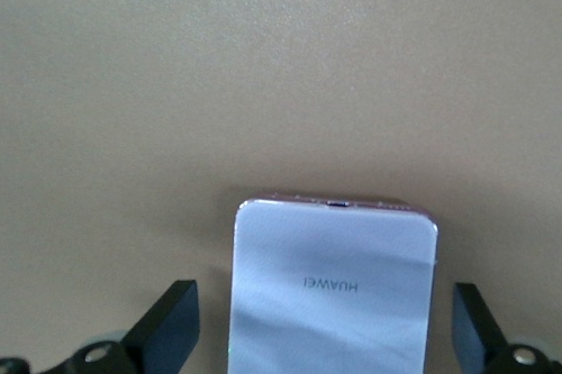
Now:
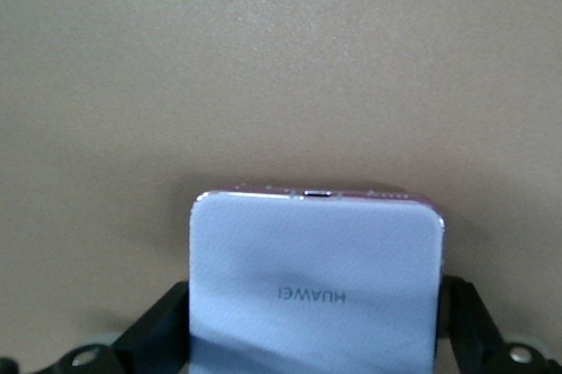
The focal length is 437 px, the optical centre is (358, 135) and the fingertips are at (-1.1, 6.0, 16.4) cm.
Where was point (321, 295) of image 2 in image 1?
[338, 285]
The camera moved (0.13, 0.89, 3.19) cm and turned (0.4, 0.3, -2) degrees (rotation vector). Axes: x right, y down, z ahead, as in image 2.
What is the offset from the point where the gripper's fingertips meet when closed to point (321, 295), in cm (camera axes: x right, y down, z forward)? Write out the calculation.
Same point in image 1: (338, 285)
Lens distortion: small, but there's too little parallax to triangulate reliably
Estimated depth ≈ 12.5 cm
Right of the camera = (x − centre x) × depth / focal length = (321 − 358) × 12.5 / 437 = -1.1 cm
Down from the camera = (y − centre y) × depth / focal length = (295 − 135) × 12.5 / 437 = 4.6 cm
From the fingertips = (right, down, depth) − fingertips = (-1.1, 4.6, 12.5) − (-1.1, 6.0, 16.4) = (0.0, -1.4, -3.9) cm
Between the fingers? maybe
